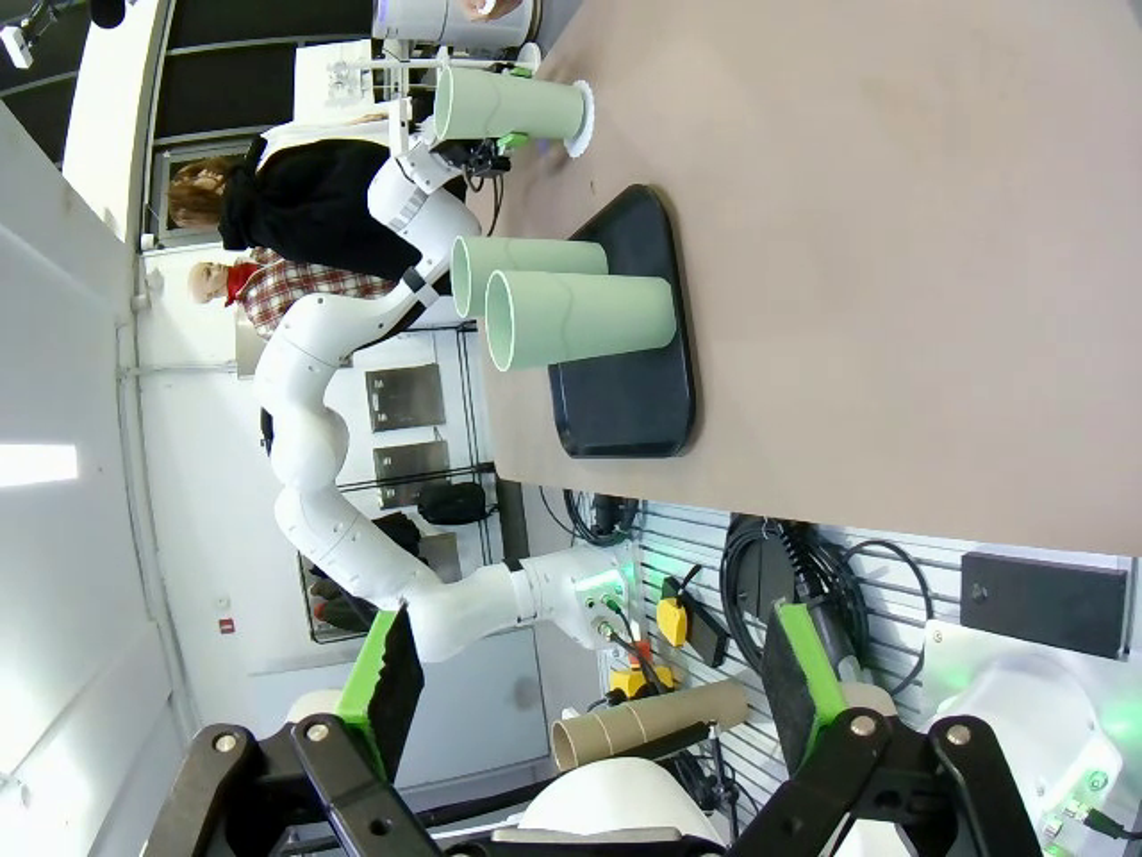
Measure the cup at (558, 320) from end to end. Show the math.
Actual size ≈ 17.1 cm
Endpoints: (486, 320), (675, 320)
Size in pixels = 675 − 486 = 189 px
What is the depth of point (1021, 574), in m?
0.396
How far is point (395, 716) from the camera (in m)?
0.120
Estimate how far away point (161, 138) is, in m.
3.459
